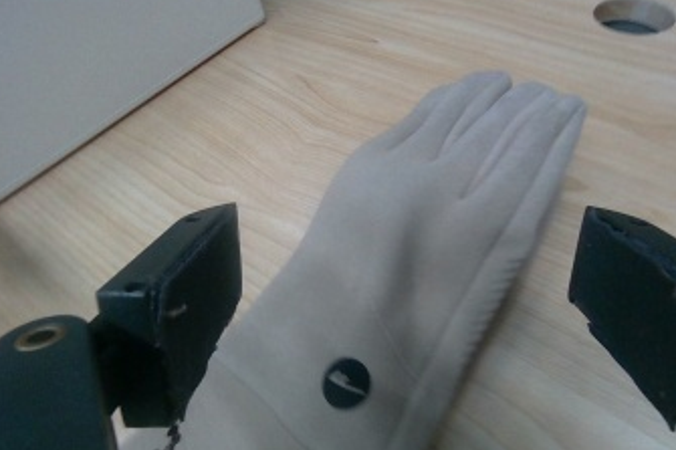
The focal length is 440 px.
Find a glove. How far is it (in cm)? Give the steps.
Location: (430, 235)
Edges: (306, 238), (484, 332)
Size in the image = √((484 - 306)² + (332 - 238)²) = 201 px
Real size ≈ 7.7 cm
Depth = focal length · real size / size in the image = 440 · 7.7 / 201 = 16.9 cm
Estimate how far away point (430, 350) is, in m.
0.15
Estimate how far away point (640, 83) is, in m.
0.25
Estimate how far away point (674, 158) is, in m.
0.21
